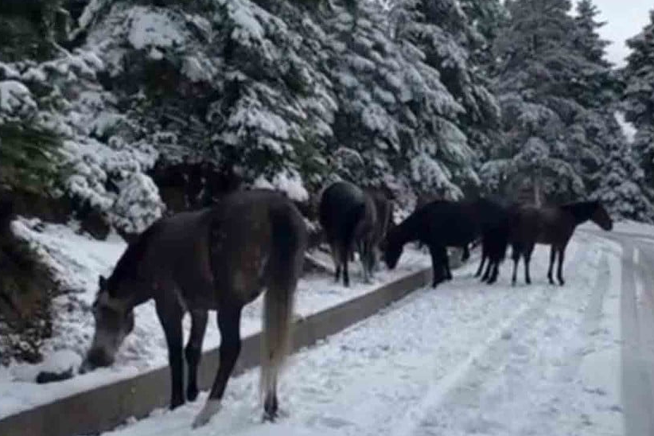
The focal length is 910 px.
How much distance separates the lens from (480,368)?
8.34 metres

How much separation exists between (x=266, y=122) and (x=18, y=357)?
4.50 m

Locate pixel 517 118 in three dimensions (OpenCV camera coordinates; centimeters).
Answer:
(825, -432, 3954)

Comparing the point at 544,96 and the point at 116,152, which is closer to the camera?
the point at 116,152

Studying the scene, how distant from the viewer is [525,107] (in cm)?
3923

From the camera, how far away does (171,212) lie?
449 inches

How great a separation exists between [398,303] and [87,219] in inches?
216

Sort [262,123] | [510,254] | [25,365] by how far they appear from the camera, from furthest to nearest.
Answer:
[510,254]
[262,123]
[25,365]

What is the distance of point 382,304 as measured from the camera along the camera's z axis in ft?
43.2

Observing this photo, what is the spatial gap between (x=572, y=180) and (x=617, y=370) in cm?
3327

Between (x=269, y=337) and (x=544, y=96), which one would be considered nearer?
(x=269, y=337)

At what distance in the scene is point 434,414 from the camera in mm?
6555

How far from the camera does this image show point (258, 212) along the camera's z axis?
6193 mm

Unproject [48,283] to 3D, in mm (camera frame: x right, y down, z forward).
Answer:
(-2214, 523, 7244)

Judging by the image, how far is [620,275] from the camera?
17649mm

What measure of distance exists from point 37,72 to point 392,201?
1304 cm

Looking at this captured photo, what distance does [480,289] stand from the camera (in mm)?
15336

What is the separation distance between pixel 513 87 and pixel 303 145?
31.1 metres

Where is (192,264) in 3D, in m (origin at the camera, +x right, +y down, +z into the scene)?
(-0.93, 0.32, 6.31)

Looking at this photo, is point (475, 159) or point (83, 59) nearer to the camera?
point (83, 59)

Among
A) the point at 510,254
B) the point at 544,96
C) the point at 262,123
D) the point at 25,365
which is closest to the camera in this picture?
the point at 25,365

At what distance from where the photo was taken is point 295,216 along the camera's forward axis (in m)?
6.27

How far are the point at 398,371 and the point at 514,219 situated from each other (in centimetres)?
904
